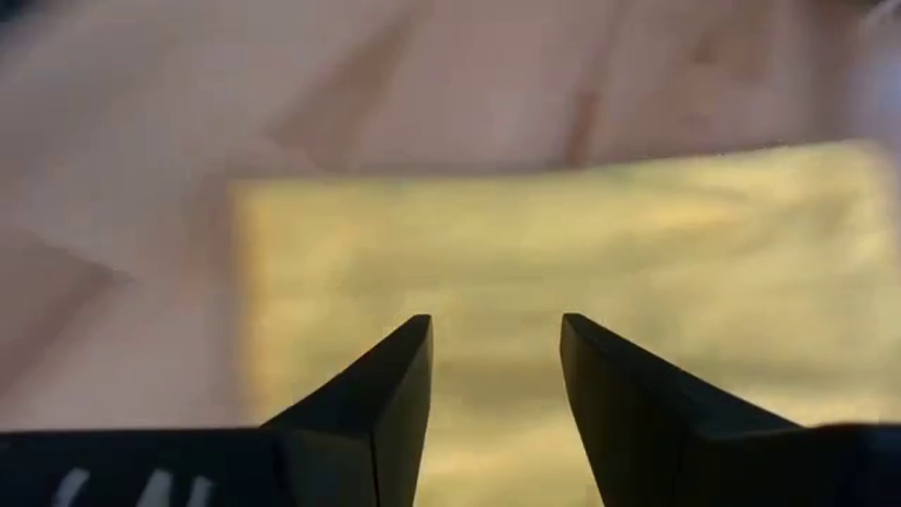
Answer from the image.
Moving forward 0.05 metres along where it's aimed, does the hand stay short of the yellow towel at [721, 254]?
Yes.
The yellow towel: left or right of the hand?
Right.
